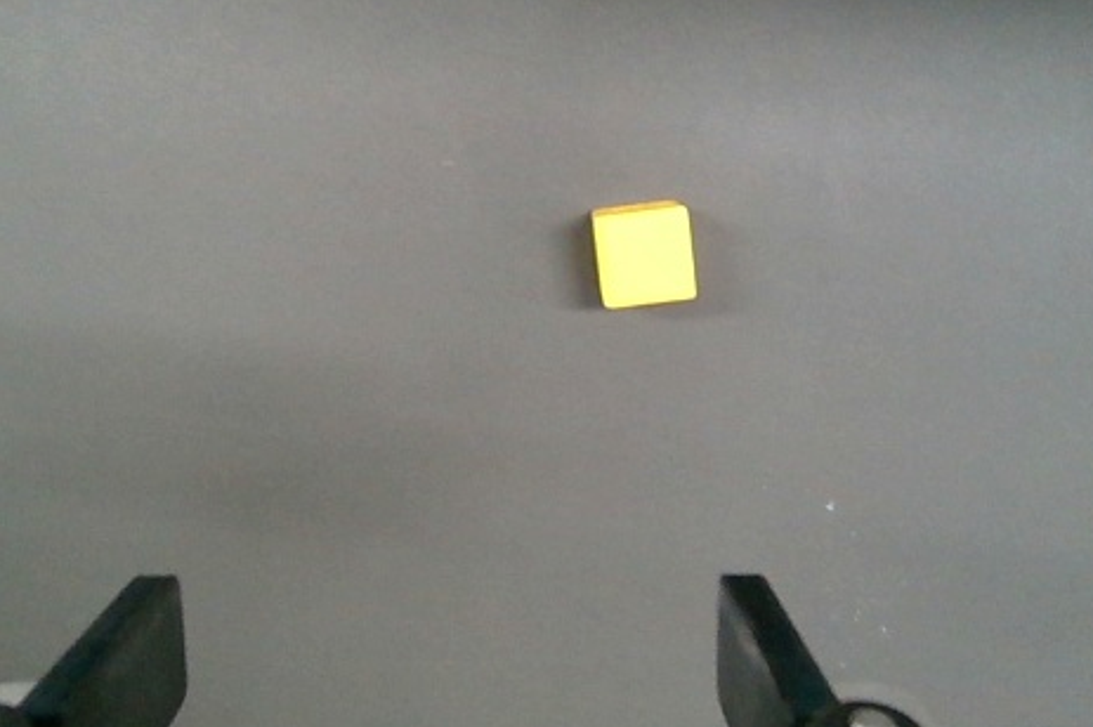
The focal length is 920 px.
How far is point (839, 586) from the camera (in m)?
0.562
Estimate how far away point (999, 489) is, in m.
0.547
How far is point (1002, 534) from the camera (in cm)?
55.1
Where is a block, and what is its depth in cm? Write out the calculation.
Pixel: (640, 258)
Opposite edges: (638, 204), (649, 305)
Apparent size = sqrt((649 - 638)^2 + (305 - 204)^2) = 102 px
True size: about 5.5 cm
Distance from the camera = focal length * true size / apparent size = 920 * 5.5 / 102 = 49.6 cm
